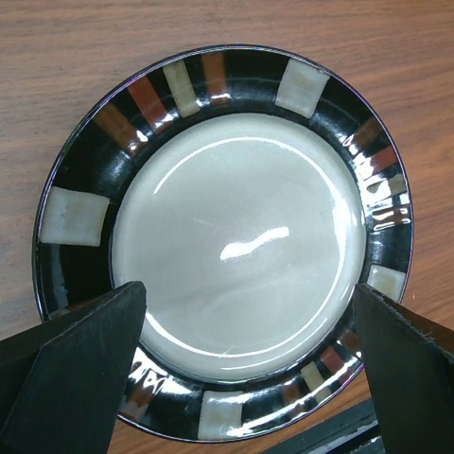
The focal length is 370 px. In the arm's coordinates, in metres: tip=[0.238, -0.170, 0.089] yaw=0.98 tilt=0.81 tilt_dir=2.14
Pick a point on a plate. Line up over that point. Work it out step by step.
Plate: at (232, 180)
Spot straight below the gripper: (204, 258)
Offset right in the picture ≈ 0.015 m
Offset up in the picture ≈ 0.045 m
Picture right, in the arm's axes = (cos(yaw), sin(yaw)) = (cos(0.98), sin(0.98)) = (0.557, 0.830)
Picture up, in the arm's axes = (-sin(yaw), cos(yaw)) = (-0.830, 0.557)
Move = offset right × picture right + offset up × picture up = 0.015 × (0.557, 0.830) + 0.045 × (-0.830, 0.557) = (-0.029, 0.038) m
Goal = tip + move = (0.238, -0.170) + (-0.029, 0.038) = (0.209, -0.132) m
Distance to move = √((-0.029)² + 0.038²) = 0.048 m
Already lined up (within 0.02 m)? 0.048 ≥ 0.02, so no
